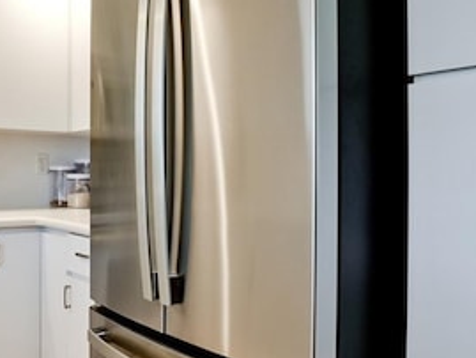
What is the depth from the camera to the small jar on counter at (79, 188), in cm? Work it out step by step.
Edge pixels: (78, 173), (78, 208)
Real span parallel to the image plane ≈ 19.3 cm
Span in pixels = 208 - 173 = 35 px
Focal length ≈ 530 px
Distance = focal length · real span / span in pixels = 530 · 19.3 / 35 = 292.3 cm
